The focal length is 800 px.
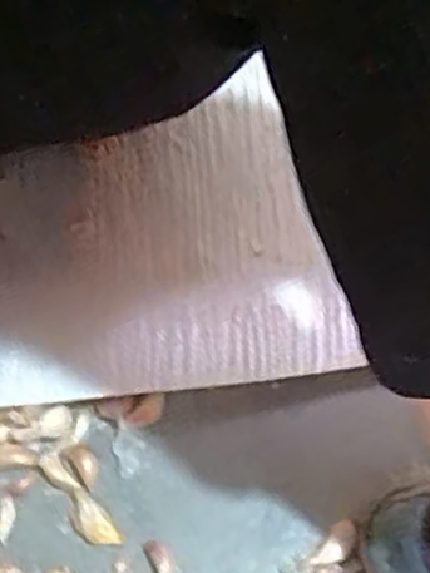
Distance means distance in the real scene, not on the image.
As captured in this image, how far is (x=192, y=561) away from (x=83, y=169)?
25.6cm

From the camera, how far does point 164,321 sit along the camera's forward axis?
45.7cm

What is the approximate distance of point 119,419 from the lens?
1.436 ft

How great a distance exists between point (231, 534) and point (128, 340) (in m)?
0.122

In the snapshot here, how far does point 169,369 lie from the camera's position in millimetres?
442

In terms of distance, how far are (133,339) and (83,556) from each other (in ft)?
0.403

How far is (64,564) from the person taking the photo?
40.8 cm

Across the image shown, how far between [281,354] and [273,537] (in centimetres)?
10.2

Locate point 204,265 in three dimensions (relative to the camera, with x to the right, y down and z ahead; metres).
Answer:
(-0.006, -0.012, 0.482)

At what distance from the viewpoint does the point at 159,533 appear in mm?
422

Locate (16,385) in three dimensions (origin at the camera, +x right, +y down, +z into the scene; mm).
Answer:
(-107, 54, 429)

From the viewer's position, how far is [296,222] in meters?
0.494

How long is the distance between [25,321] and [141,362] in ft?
0.243

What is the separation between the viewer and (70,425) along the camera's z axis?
17.25 inches

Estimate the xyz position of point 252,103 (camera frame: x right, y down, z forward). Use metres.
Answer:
(0.024, -0.116, 0.543)

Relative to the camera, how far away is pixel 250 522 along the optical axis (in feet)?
1.401

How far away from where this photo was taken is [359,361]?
449mm

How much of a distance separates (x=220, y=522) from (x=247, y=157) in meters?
0.231
